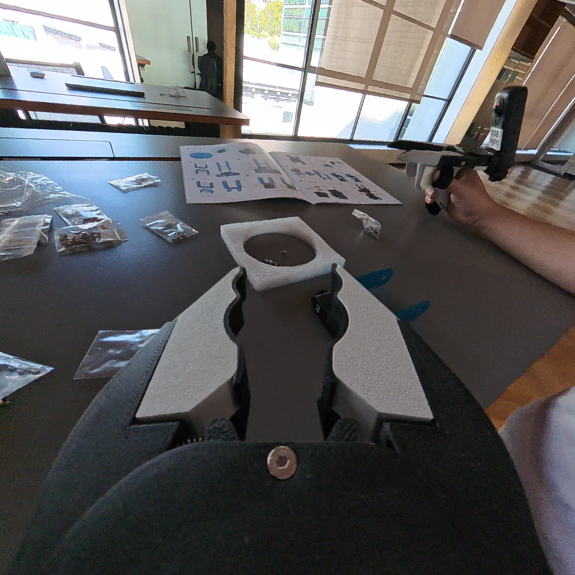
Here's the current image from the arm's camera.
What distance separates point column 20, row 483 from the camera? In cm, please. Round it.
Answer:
12cm.
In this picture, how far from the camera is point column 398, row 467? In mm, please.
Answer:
49mm.
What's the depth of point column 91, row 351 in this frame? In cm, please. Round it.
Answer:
18cm.
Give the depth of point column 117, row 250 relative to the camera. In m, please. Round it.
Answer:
0.27m.
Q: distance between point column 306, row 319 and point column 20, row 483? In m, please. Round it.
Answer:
0.20m.
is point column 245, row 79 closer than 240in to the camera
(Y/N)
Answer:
Y.
